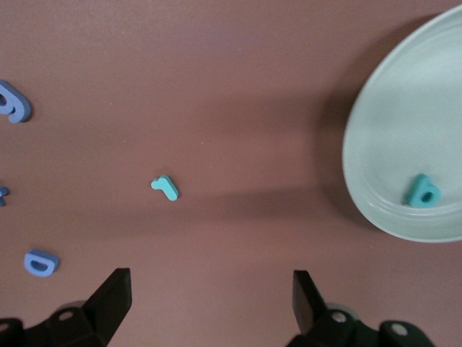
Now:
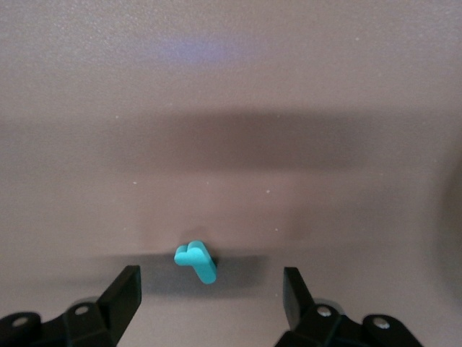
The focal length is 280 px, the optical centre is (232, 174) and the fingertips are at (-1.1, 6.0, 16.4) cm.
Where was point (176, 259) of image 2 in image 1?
[152, 186]
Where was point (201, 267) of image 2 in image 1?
[166, 189]
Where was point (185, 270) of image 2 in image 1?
[157, 191]
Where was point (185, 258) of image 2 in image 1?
[158, 185]
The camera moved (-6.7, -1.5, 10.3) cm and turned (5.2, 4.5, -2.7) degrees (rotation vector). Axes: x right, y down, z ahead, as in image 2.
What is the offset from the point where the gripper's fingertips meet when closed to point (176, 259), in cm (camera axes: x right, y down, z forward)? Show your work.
In image 1: (152, 186)
Lens distortion: small
With the camera's turn undone = (152, 186) rotated by (-5.2, -4.5, 2.7) degrees = (126, 208)
Parallax in y = 208 − 259 = -51 px
Pixels from centre = 208 − 174 = 34 px
Depth = (focal length × move down − pixels from centre × move ahead) ÷ parallax = (280 × (-1.5) − 34 × 10.3) ÷ (-51) = (-420 − 350.2) ÷ (-51) = -770.2 ÷ (-51) = 15.1 cm
Right of the camera = (x − centre x) × depth ÷ focal length = (176 − 232) × 15.1 ÷ 280 = -3.0 cm
Down from the camera = (y − centre y) × depth ÷ focal length = (259 − 174) × 15.1 ÷ 280 = 4.6 cm
From the fingertips = (right, down, depth) − fingertips = (-3.0, 4.6, 15.1) − (-1.1, 6.0, 16.4) = (-1.9, -1.4, -1.3) cm
If I closed now, would that point be between the fingertips? maybe
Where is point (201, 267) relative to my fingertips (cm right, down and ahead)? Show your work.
In image 1: (166, 189)
Lens distortion: small
With the camera's turn undone = (166, 189) rotated by (-5.2, -4.5, 2.7) degrees = (140, 212)
Parallax in x = 140 − 201 = -61 px
Pixels from centre = 140 − 232 = -92 px
Depth = (focal length × move right − pixels from centre × move ahead) ÷ parallax = (280 × (-6.7) − (-92) × 10.3) ÷ (-61) = (-1876 − (-947.6)) ÷ (-61) = -928.4 ÷ (-61) = 15.2 cm
Right of the camera = (x − centre x) × depth ÷ focal length = (201 − 232) × 15.2 ÷ 280 = -1.7 cm
Down from the camera = (y − centre y) × depth ÷ focal length = (267 − 174) × 15.2 ÷ 280 = 5.0 cm
From the fingertips = (right, down, depth) − fingertips = (-1.7, 5.0, 15.2) − (-1.1, 6.0, 16.4) = (-0.6, -1.0, -1.2) cm
If I closed now, would that point be between the fingertips? maybe
